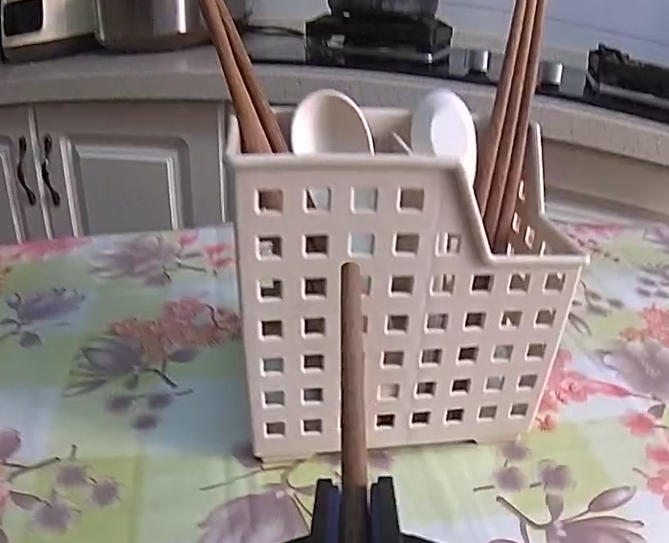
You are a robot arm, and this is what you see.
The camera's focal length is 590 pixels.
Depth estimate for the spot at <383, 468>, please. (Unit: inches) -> 10.7 in
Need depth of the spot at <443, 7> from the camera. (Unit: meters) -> 1.181 m
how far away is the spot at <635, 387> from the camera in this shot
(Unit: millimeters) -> 335 mm
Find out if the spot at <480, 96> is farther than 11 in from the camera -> yes
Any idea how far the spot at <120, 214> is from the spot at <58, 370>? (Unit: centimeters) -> 67.4 cm
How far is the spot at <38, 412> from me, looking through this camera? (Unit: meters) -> 0.295 m
